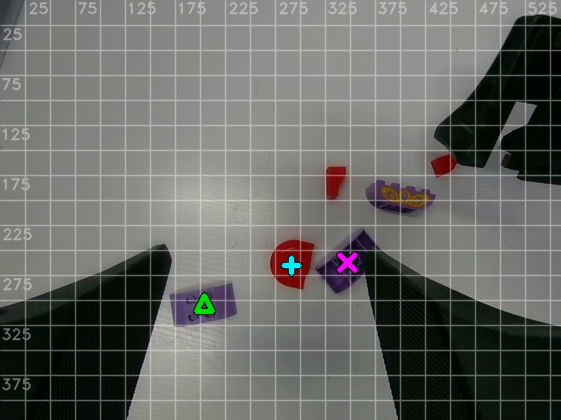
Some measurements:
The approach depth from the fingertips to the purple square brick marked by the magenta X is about 8.6 centimetres.
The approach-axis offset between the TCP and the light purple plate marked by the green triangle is 5.9 centimetres.
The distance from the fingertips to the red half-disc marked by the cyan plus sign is 20.0 centimetres.
